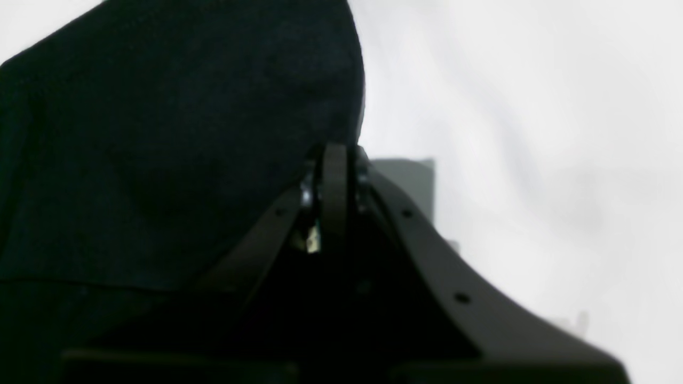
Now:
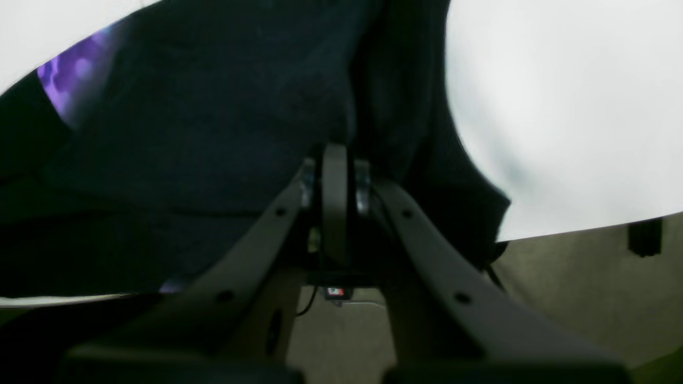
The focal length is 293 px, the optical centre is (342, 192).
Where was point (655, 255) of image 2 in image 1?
out of view
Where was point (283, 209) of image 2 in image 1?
on the gripper
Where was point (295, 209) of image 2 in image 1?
on the gripper
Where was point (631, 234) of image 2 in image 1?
out of view
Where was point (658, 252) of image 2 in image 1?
out of view
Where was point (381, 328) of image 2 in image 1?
out of view
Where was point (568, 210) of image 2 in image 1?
out of view
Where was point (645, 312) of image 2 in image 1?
out of view
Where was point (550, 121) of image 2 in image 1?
out of view
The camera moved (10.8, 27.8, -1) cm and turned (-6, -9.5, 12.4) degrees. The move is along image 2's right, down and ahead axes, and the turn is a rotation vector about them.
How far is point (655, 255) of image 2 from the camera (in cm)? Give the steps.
In image 1: out of view, so can't triangulate
Depth: about 82.9 cm
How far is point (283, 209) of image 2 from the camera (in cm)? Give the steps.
In image 1: it moves with the camera, so can't triangulate
Depth: about 8.7 cm
